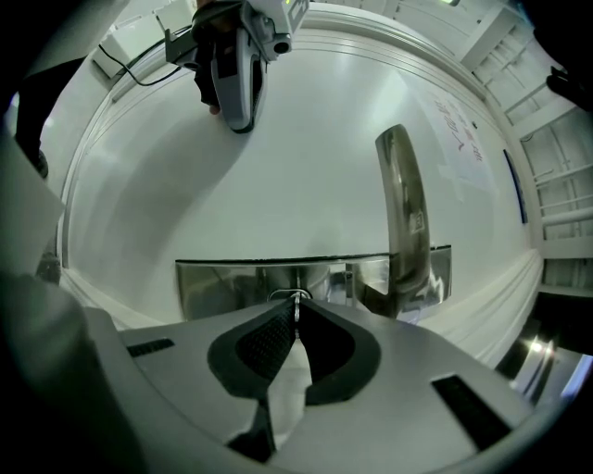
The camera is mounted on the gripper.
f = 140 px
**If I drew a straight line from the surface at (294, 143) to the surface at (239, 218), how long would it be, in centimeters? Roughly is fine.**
10 cm

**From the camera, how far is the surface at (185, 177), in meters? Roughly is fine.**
0.14 m

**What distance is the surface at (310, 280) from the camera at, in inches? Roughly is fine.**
5 in

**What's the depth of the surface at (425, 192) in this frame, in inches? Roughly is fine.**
5 in

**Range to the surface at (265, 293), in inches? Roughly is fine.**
5 in

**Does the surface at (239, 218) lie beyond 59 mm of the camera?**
yes

